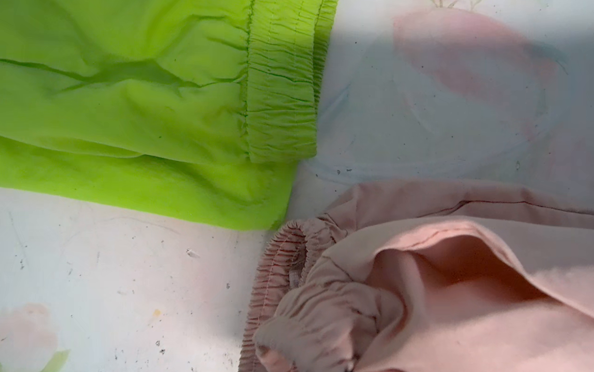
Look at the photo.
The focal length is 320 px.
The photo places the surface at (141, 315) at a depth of twenty-four centimetres.
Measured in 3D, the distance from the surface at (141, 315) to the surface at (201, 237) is six centimetres.
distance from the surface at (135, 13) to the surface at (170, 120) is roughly seven centimetres
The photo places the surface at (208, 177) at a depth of twenty-four centimetres.
